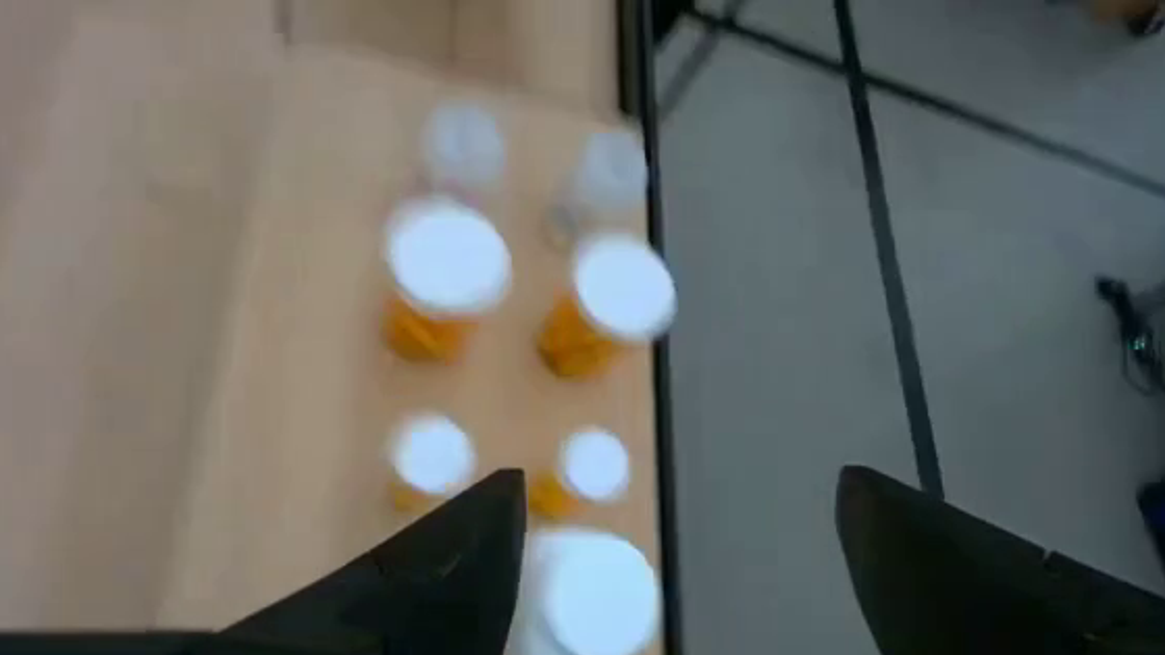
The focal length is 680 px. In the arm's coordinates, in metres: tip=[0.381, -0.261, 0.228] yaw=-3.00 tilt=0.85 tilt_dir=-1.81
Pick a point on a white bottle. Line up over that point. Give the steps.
White bottle: at (585, 612)
Going straight down, the gripper lands at: (454, 596)
Offset right in the image ≈ 0.026 m
Offset up in the image ≈ -0.010 m
Image right, in the arm's axes = (cos(yaw), sin(yaw)) = (cos(-3.00), sin(-3.00)) = (-0.990, -0.141)
Image up, in the arm's axes = (-sin(yaw), cos(yaw)) = (0.141, -0.990)
Move = offset right × image right + offset up × image up = 0.026 × (-0.990, -0.141) + (-0.010) × (0.141, -0.990) = (-0.027, 0.006) m
New position = tip + move = (0.381, -0.261) + (-0.027, 0.006) = (0.354, -0.255) m
Length of the move = √((-0.027)² + 0.006²) = 0.028 m
Lined up to begin with (within 0.02 m)? 0.028 ≥ 0.02, so no
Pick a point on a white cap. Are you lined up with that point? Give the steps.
White cap: at (448, 256)
Going straight down, the gripper lands at: (454, 596)
Offset right in the image ≈ -0.027 m
Offset up in the image ≈ 0.112 m
Image right, in the arm's axes = (cos(yaw), sin(yaw)) = (cos(-3.00), sin(-3.00)) = (-0.990, -0.141)
Image up, in the arm's axes = (-sin(yaw), cos(yaw)) = (0.141, -0.990)
Move = offset right × image right + offset up × image up = -0.027 × (-0.990, -0.141) + 0.112 × (0.141, -0.990) = (0.043, -0.107) m
New position = tip + move = (0.381, -0.261) + (0.043, -0.107) = (0.424, -0.368) m
Length of the move = √(0.043² + (-0.107)²) = 0.115 m
Lined up (within 0.02 m)? 0.115 ≥ 0.02, so no
